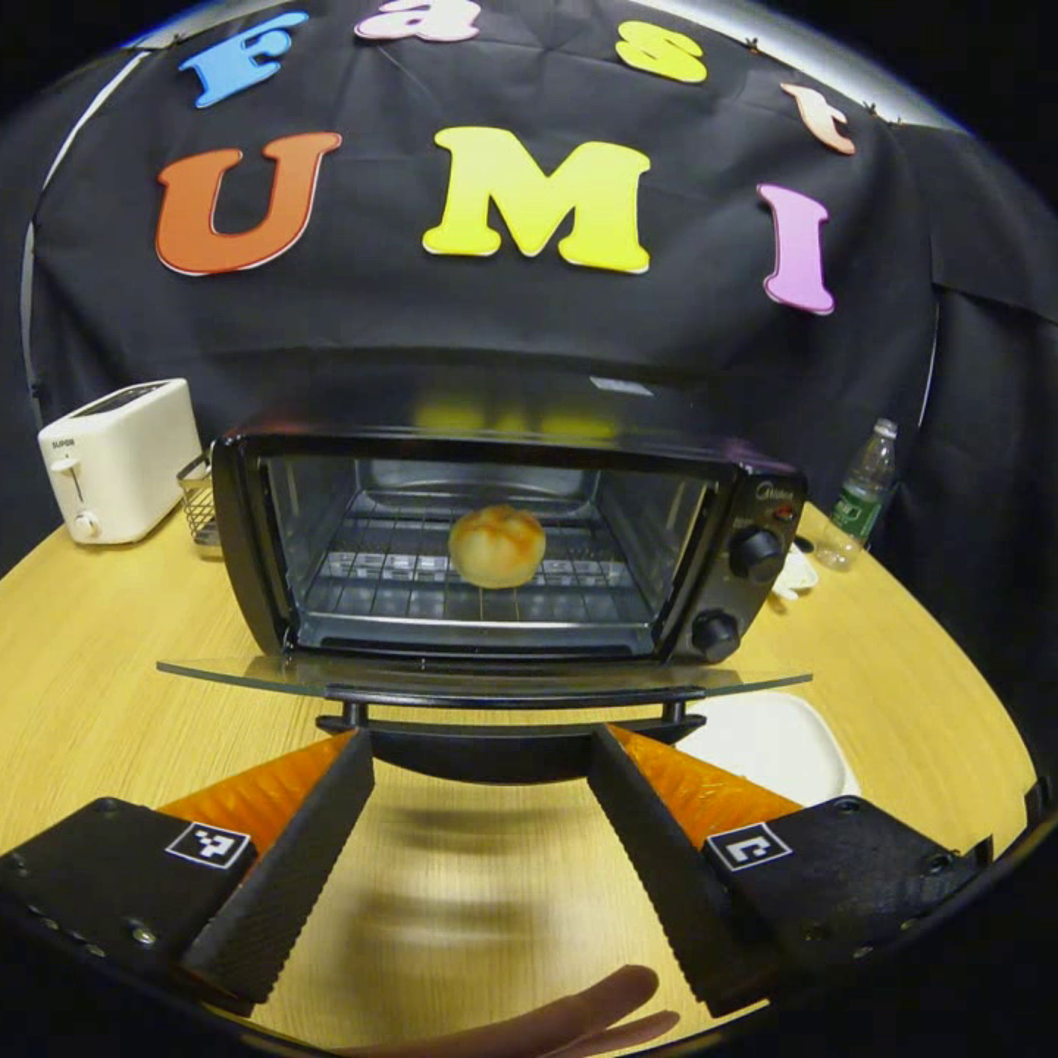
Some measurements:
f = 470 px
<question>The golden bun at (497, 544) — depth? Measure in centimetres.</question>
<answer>27.8 cm</answer>
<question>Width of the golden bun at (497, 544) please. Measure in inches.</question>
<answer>2.3 in</answer>
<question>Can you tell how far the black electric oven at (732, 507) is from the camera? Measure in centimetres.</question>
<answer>21.0 cm</answer>
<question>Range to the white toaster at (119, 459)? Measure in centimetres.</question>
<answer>35.5 cm</answer>
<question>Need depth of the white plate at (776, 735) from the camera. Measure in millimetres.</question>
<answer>243 mm</answer>
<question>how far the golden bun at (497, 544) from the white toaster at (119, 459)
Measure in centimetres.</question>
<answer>39.4 cm</answer>
